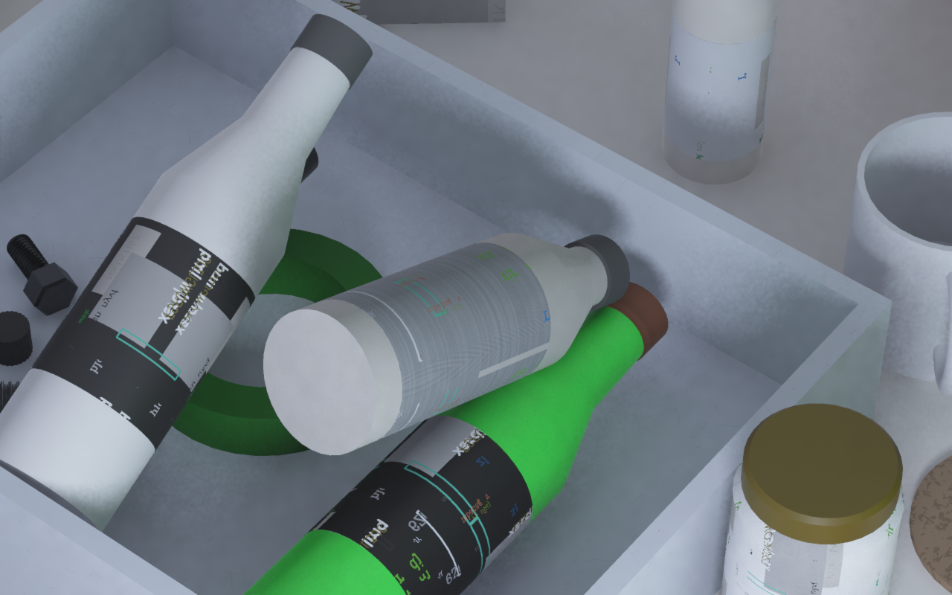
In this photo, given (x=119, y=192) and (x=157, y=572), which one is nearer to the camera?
(x=157, y=572)

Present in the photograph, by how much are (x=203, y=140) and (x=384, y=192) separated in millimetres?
90

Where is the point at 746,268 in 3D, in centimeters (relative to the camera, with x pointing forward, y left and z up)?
(130.5, -11.4, 1.2)

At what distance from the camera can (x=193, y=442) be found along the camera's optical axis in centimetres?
131.2

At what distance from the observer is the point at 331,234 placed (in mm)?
1396

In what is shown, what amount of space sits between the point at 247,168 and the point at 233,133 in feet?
0.07

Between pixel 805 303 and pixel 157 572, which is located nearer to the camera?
pixel 157 572

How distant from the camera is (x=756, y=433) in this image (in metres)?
1.17

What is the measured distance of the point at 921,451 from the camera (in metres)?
1.32

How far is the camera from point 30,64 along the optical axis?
1.39 m

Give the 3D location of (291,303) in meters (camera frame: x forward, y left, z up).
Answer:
(1.367, 0.081, -0.003)

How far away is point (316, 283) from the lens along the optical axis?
1.36m

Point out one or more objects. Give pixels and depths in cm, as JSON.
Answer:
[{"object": "bolt", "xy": [42, 277], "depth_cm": 135.1}, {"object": "jar", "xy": [814, 506], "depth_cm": 114.6}]

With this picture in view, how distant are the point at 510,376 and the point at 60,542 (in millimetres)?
189

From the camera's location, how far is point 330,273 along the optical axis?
134.7 centimetres

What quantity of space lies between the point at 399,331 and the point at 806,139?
340 millimetres

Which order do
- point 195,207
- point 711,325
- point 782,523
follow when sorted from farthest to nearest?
point 711,325 > point 195,207 > point 782,523

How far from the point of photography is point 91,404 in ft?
4.00
